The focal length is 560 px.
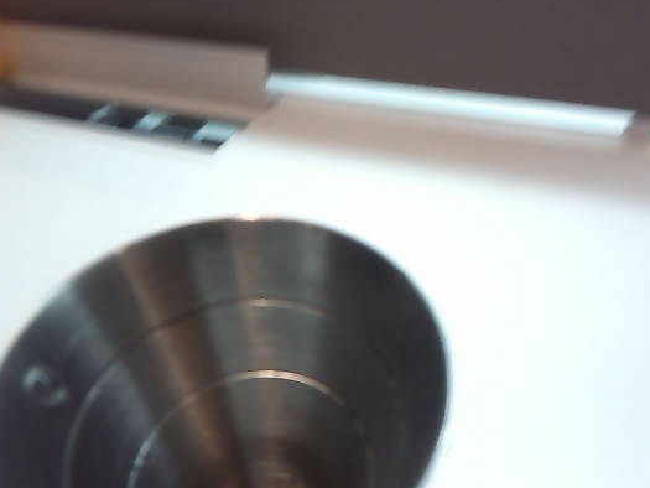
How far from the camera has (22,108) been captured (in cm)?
58.9

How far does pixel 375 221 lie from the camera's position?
15.12 inches

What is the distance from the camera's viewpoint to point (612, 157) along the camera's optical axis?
0.44 metres

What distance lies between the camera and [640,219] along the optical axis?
366mm

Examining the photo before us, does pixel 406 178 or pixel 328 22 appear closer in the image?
pixel 406 178

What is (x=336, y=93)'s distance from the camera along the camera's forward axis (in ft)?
1.80

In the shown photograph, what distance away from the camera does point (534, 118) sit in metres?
0.50

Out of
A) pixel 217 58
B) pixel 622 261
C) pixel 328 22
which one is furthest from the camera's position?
pixel 217 58

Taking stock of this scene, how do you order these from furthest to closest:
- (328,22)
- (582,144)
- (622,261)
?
(328,22) → (582,144) → (622,261)

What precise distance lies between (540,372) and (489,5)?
0.957ft

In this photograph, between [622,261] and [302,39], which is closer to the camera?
[622,261]

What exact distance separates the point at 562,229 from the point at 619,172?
0.10 metres

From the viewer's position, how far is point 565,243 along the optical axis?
350 millimetres

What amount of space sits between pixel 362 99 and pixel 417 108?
0.182ft

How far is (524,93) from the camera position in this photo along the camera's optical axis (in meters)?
0.46

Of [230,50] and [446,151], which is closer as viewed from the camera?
[446,151]

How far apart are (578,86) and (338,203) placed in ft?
0.68

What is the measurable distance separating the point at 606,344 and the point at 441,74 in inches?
11.06

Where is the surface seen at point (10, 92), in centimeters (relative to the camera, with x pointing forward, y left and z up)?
(63.2, 34.5, 16.6)

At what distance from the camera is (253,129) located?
0.52 m

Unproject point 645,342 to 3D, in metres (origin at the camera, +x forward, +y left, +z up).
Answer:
(0.278, -0.159, -0.049)

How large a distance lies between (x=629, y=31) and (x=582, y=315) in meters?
0.23

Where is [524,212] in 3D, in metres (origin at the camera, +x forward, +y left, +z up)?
(0.381, -0.135, 0.021)
